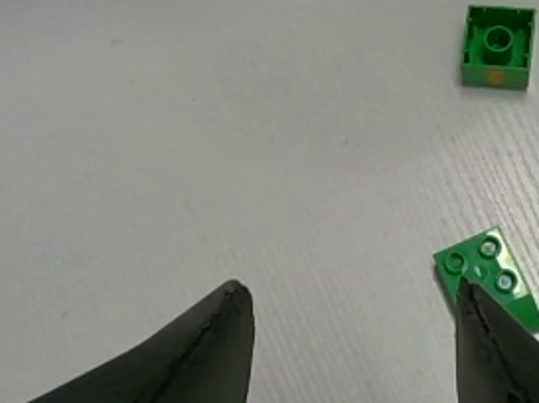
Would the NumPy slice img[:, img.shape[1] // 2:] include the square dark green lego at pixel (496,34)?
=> yes
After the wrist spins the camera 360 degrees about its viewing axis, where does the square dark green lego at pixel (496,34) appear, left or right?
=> right
